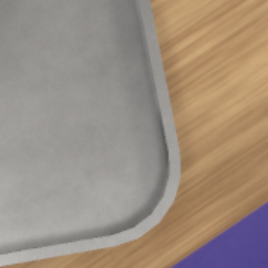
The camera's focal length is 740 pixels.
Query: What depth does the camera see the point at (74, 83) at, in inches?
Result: ~14.5 inches
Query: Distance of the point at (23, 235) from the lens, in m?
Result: ~0.358 metres
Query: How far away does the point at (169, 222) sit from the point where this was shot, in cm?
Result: ~36.7 centimetres
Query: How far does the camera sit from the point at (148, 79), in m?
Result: ~0.371 metres
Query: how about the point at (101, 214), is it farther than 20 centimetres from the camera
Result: Yes
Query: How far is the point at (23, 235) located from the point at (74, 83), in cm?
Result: ~8.0 centimetres
